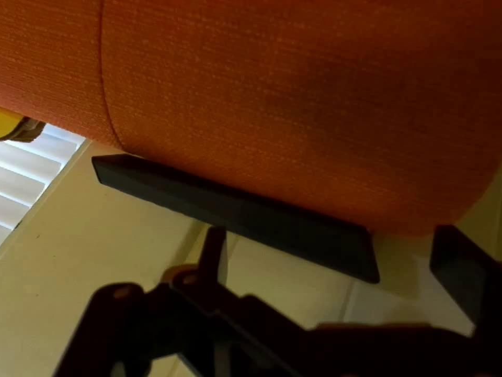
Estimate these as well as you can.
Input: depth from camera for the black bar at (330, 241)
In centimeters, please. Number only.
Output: 21.8
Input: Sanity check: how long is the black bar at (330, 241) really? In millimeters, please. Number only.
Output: 178
